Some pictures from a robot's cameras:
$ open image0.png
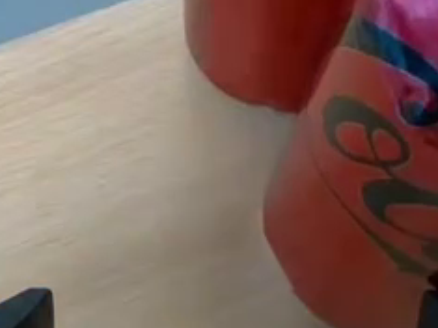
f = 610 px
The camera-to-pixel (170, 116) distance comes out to 19.5 centimetres.
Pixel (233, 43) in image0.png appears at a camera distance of 16.5 centimetres.
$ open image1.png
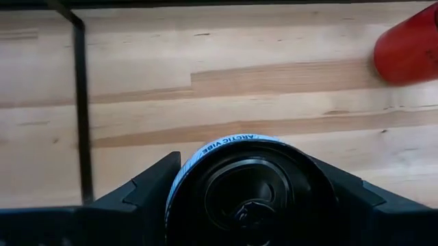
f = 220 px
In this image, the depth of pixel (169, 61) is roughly 22.5 centimetres.
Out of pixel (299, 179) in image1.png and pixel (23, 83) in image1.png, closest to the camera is pixel (299, 179) in image1.png.
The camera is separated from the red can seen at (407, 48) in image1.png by 20.3 centimetres.
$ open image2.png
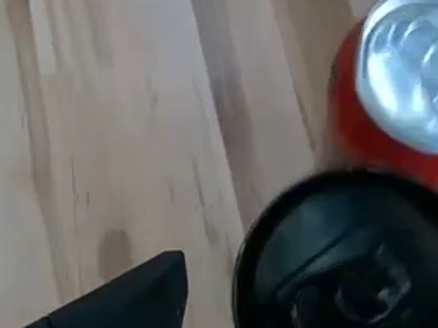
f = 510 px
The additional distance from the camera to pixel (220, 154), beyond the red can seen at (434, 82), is 13.3 centimetres.
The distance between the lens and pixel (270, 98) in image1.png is 23.2 centimetres.
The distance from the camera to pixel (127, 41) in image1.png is 22.3 centimetres.
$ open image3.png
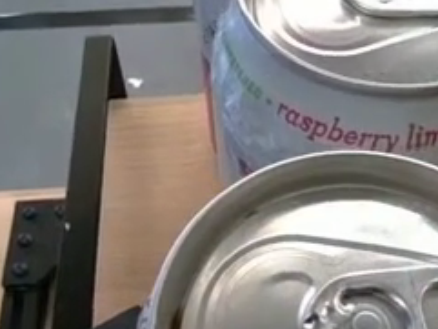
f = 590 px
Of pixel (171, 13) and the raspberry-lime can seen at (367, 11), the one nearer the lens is the raspberry-lime can seen at (367, 11).
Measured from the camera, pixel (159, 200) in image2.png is 27.3 centimetres away.
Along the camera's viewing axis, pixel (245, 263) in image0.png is 17.8 centimetres out.
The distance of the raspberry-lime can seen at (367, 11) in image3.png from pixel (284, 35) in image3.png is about 1.7 centimetres.
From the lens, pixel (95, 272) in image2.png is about 26.8 centimetres away.
